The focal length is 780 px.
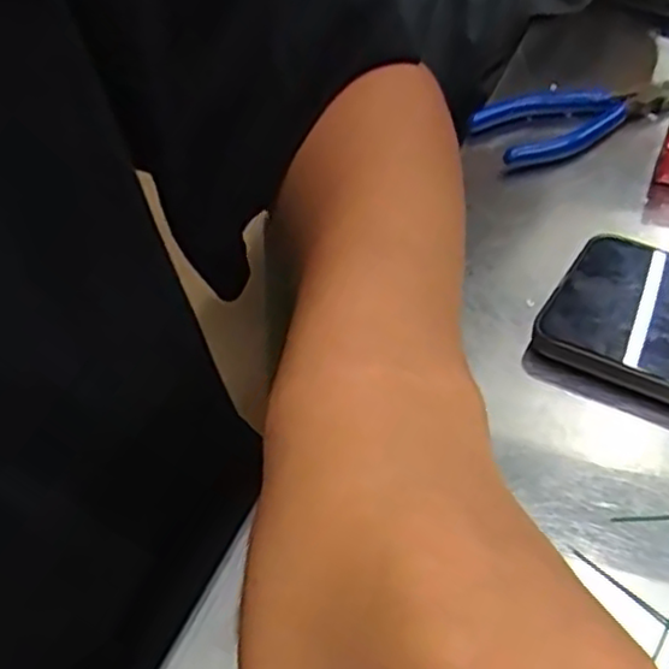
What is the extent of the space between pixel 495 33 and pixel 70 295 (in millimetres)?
361

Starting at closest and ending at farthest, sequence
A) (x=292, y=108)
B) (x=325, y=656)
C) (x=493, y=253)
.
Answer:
(x=325, y=656)
(x=292, y=108)
(x=493, y=253)

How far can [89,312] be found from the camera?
32.2 centimetres

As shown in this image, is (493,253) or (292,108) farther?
(493,253)

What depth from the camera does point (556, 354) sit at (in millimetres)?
317

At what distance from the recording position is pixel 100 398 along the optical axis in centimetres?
33.3

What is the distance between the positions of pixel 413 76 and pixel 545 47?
0.717 feet

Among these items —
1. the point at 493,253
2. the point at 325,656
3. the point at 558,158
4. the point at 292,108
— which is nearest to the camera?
the point at 325,656

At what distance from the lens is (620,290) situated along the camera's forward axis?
1.081 ft

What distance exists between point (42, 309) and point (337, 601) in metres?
0.22

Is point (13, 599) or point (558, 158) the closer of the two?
point (13, 599)

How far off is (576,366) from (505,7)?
0.33 metres

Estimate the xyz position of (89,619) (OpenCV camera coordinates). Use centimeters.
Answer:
(-10.8, 12.6, 34.1)

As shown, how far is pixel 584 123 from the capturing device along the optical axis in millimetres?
449

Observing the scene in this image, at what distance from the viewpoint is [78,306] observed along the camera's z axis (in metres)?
0.32

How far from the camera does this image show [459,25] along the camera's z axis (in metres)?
0.56

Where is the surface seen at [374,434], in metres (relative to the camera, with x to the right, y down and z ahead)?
(0.010, 0.024, 0.182)

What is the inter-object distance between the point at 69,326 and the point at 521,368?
0.609 ft

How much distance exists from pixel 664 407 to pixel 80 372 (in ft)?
0.78

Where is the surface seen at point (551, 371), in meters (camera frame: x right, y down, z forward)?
(0.091, 0.016, 0.320)

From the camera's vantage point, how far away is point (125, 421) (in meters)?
0.33

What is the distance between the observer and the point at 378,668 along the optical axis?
13.3 cm

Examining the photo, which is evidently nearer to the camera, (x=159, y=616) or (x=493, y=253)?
(x=159, y=616)
